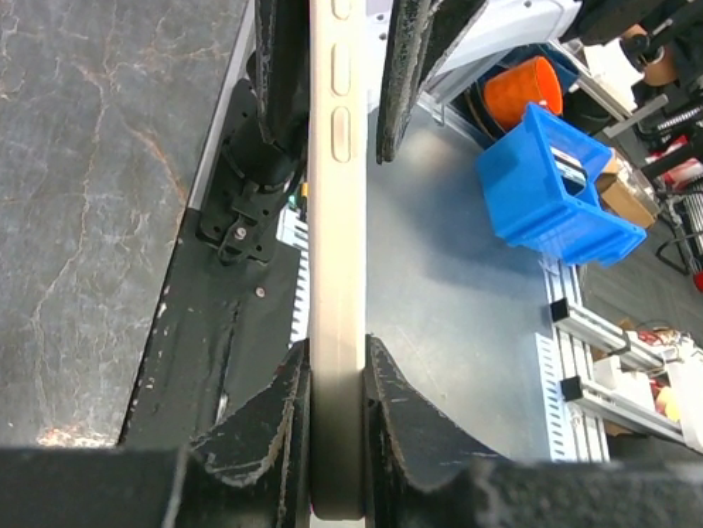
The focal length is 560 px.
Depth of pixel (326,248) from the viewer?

Its depth is about 0.117 m.

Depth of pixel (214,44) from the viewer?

Its depth is about 0.573 m.

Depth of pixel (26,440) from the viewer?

Its depth is about 0.324 m.

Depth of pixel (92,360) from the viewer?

Its depth is about 0.367 m.

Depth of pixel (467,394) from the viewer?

Its depth is about 0.586 m.

